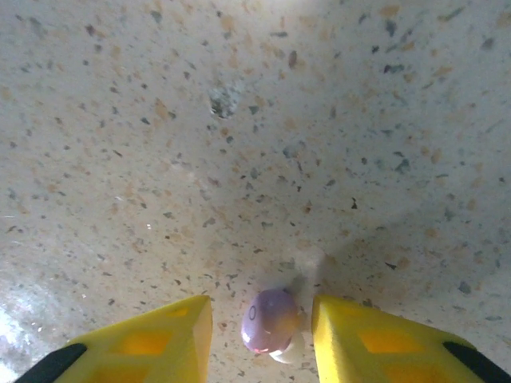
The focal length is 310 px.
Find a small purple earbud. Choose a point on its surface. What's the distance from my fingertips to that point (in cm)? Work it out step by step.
Where the fingertips would meet: at (261, 310), depth ~ 9.3 cm
Small purple earbud: at (270, 323), depth ~ 8.6 cm
Forward = object depth - fingertip depth = 8.6 - 9.3 = -0.7 cm
Right of the fingertips ~ 0.2 cm
Down from the fingertips ~ 0.1 cm
Distance = sqrt(forward**2 + right**2 + down**2) = sqrt((-0.7)**2 + 0.2**2 + 0.1**2) = 0.7 cm
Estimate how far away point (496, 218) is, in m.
0.075
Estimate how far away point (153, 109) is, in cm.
8.6
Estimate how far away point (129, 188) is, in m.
0.099
